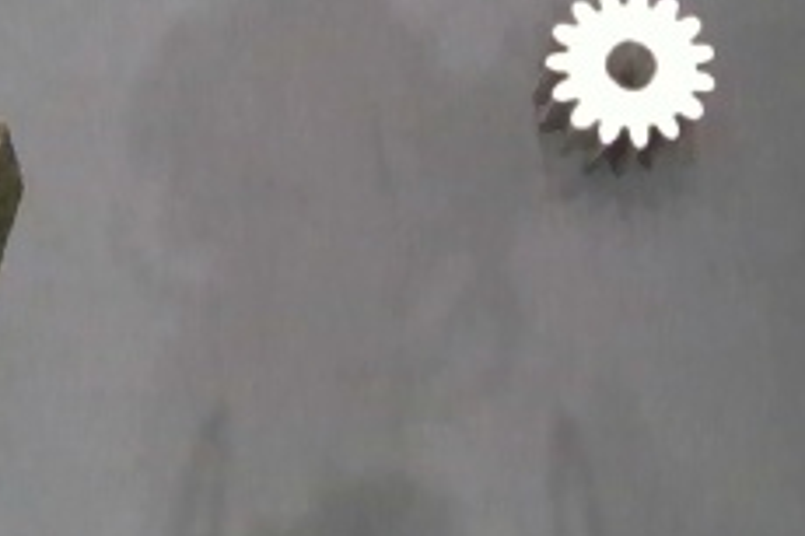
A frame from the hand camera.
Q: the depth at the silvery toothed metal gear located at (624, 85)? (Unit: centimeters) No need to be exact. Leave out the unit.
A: 36
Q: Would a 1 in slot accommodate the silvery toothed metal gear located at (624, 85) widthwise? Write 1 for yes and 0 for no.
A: 0
